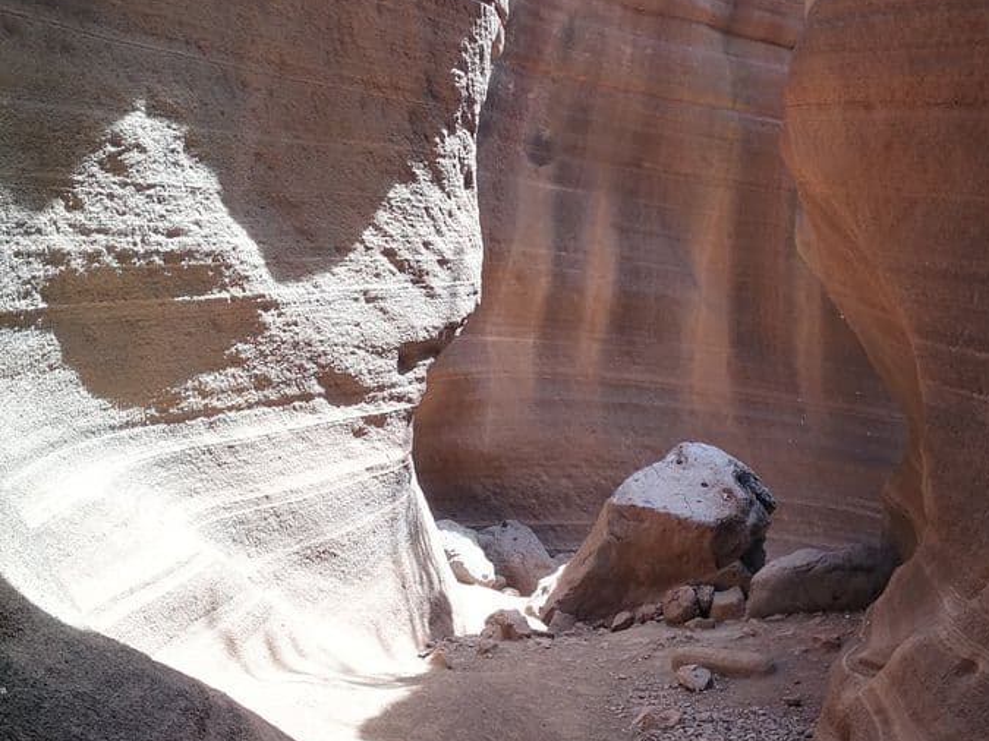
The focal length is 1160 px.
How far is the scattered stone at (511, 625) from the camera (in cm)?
617.2
